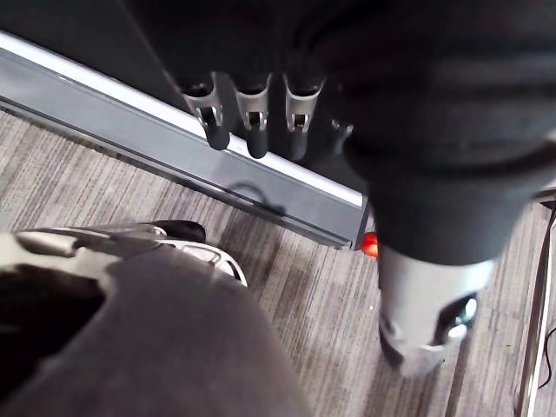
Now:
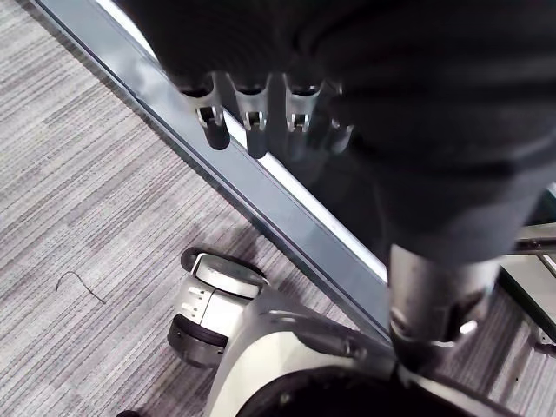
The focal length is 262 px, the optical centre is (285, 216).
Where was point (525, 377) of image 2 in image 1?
hidden
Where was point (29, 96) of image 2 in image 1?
out of view
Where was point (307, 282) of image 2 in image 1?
[250, 219]
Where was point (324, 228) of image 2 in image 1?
[234, 154]
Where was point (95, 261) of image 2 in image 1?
hidden
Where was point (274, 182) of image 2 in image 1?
[160, 123]
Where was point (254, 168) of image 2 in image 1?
[132, 115]
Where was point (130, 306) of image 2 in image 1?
hidden
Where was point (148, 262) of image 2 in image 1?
hidden
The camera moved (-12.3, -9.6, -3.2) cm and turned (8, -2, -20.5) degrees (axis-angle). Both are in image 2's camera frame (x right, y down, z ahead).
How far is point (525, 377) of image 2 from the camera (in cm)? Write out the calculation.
Same point in image 1: hidden, so can't triangulate
Depth by eye: about 72.5 cm
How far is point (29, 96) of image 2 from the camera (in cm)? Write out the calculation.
Same point in image 1: out of view, so can't triangulate
Depth by eye: about 54.4 cm
